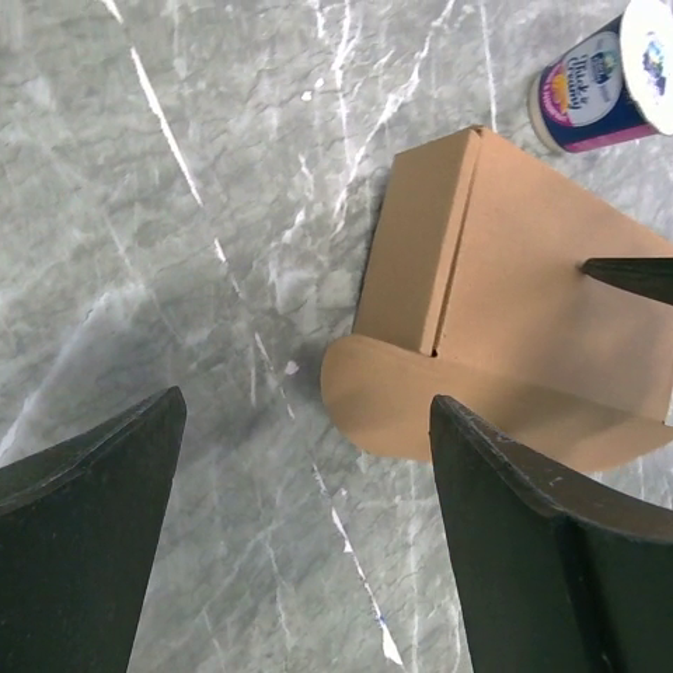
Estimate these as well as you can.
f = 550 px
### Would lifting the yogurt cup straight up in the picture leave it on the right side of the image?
yes

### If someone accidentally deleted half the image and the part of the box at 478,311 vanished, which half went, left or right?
right

